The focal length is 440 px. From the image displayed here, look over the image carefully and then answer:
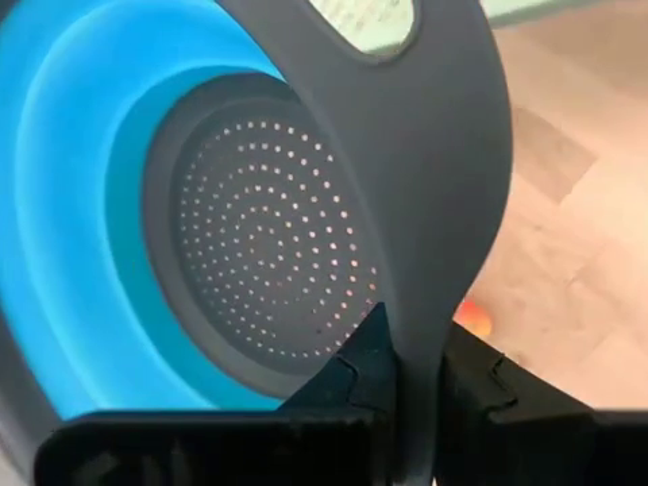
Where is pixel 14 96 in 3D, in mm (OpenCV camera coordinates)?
(-107, -51, 159)

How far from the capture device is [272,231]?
0.173 meters

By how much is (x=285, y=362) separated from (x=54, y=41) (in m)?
0.138

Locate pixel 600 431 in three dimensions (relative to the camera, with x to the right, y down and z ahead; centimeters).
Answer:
(2.2, 1.5, 3.2)

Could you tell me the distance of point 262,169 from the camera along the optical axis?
169 millimetres

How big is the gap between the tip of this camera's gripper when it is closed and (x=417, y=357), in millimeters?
31

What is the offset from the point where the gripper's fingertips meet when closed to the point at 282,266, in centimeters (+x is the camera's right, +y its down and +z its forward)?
(-3.5, -1.0, 6.7)

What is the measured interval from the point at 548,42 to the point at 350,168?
36.5 cm

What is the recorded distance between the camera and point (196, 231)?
0.193 metres

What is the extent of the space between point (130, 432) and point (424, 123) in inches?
2.23

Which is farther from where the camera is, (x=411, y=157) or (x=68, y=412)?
(x=68, y=412)

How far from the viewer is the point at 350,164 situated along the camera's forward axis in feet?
0.237

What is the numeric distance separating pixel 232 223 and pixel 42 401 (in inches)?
4.27

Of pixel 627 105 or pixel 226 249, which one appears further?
pixel 627 105

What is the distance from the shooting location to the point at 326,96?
0.234ft

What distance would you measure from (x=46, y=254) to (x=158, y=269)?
0.044 m

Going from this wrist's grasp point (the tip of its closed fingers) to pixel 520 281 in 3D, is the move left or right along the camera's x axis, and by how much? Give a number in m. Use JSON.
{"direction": "right", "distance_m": 0.146}

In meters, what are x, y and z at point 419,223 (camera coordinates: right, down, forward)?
(0.016, -0.003, 0.072)

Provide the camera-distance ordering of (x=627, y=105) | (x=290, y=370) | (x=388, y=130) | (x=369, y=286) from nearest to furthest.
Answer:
(x=388, y=130)
(x=369, y=286)
(x=290, y=370)
(x=627, y=105)

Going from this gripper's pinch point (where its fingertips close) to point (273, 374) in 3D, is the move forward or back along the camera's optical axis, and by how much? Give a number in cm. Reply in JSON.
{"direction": "forward", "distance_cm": 7.8}

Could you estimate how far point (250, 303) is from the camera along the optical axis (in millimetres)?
187

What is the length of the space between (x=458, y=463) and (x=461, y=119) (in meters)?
0.054

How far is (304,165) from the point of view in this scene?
157 mm

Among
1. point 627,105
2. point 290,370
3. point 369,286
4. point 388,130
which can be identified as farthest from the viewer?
point 627,105

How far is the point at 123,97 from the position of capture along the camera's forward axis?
16.8cm

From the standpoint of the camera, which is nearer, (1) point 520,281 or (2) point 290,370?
(2) point 290,370

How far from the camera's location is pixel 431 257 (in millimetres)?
73
